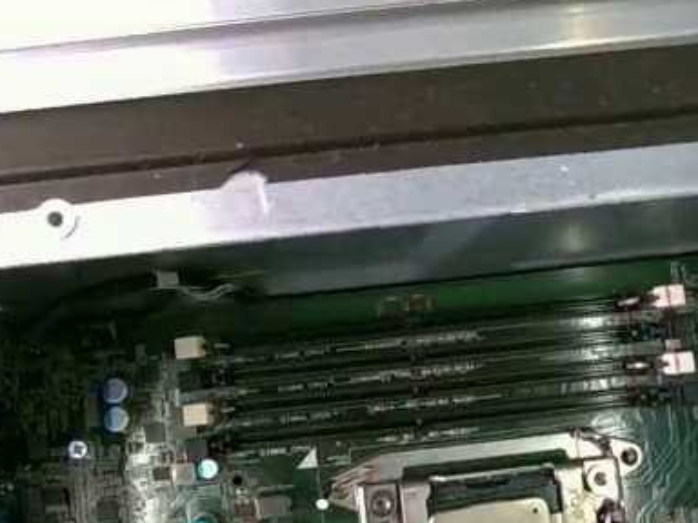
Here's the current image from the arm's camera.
Give an estimate of the distance between the case wall seen at (322, 202) and point (446, 364). (Unit: centimetres) Tell me briefly. Best guess: 15.4 cm.
Could you estimate how far point (446, 364) is from the camera? (Unit: centimetres) Answer in a sentence. It's about 23.2 cm away.
please estimate depth for point (538, 335)
(Unit: centimetres) Tell me briefly. Looks like 23.5 cm.
i need the depth for the case wall seen at (322, 202)
(Unit: centimetres) Tell me briefly. Estimated at 8.8 cm.
